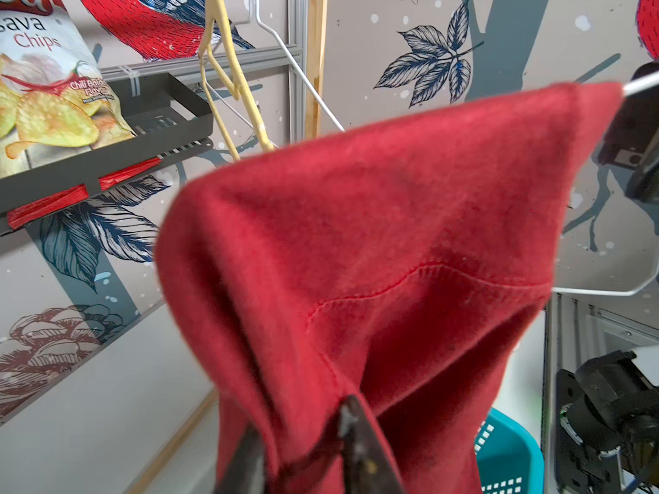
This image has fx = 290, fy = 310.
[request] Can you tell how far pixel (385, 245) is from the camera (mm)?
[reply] It's about 82 mm away.
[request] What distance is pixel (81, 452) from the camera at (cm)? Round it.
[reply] About 40 cm.
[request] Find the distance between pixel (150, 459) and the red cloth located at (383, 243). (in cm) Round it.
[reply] I'd say 51 cm.
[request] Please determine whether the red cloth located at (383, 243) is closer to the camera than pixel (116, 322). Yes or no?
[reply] Yes.
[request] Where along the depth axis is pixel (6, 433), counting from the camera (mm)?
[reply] Pixel (6, 433) sits about 403 mm away.
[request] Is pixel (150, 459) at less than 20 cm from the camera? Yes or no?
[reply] No.
